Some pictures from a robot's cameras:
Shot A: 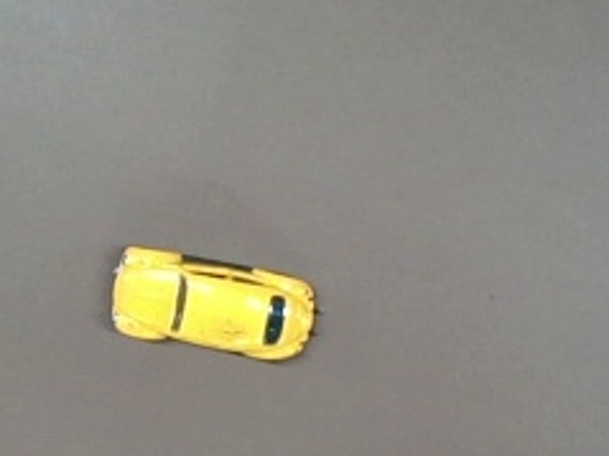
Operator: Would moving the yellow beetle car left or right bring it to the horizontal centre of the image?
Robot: right
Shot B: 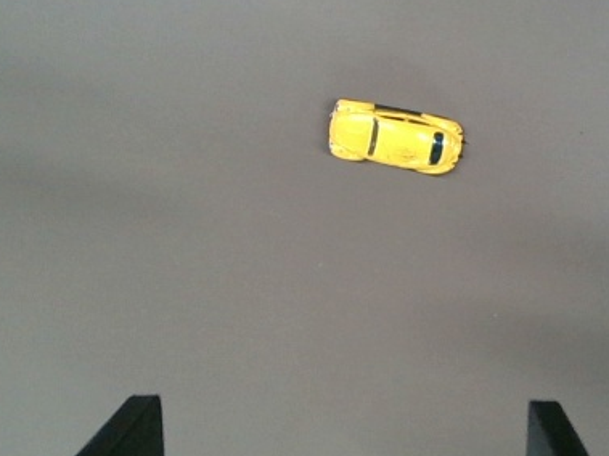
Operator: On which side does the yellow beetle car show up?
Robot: right
